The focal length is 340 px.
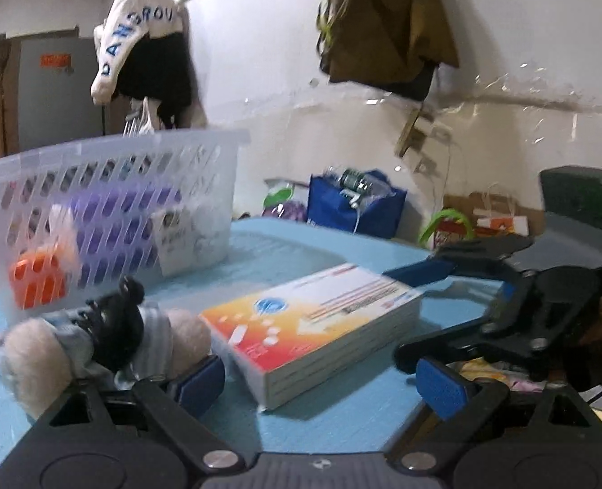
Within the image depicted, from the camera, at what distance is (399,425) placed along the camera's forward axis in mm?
125

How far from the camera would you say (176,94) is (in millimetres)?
1281

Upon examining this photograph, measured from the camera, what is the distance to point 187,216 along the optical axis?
0.954 feet

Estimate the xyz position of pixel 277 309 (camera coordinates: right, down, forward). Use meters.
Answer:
(-0.013, 0.036, 0.182)

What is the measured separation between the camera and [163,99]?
1.244 m

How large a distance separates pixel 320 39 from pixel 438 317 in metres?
0.752

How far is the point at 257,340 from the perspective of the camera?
0.153 meters

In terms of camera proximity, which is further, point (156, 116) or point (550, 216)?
point (156, 116)

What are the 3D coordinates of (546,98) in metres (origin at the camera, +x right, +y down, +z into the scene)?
(0.533, -0.349, 0.546)

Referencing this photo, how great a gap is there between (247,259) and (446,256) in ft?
0.638

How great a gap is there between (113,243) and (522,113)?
795 mm

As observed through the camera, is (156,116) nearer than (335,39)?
No

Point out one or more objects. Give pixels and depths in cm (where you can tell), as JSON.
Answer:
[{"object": "small plush toy", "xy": [97, 342]}, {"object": "white slotted basket", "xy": [107, 216], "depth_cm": 23.4}, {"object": "flat medicine box", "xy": [314, 323], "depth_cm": 16.8}]

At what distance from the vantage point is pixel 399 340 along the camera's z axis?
19.4 centimetres

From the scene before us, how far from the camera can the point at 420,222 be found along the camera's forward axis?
832 millimetres

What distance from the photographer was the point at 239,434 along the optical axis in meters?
0.126

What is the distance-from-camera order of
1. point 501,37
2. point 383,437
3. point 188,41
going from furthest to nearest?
point 188,41 > point 501,37 > point 383,437

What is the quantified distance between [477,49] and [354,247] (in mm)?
640
